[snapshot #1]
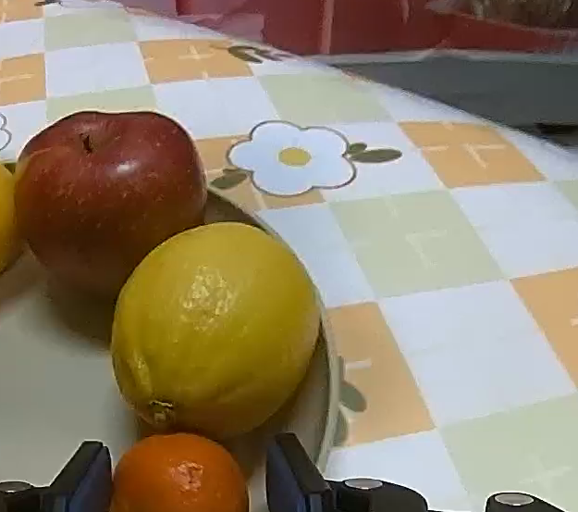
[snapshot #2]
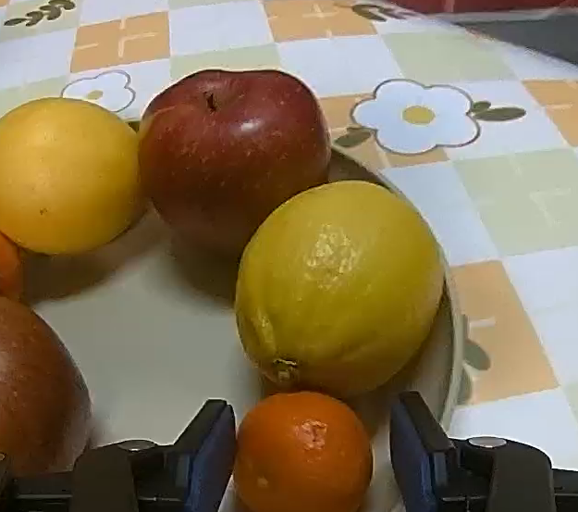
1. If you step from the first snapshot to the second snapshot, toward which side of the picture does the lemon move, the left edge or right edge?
right edge
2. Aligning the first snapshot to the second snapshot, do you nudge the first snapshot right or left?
right
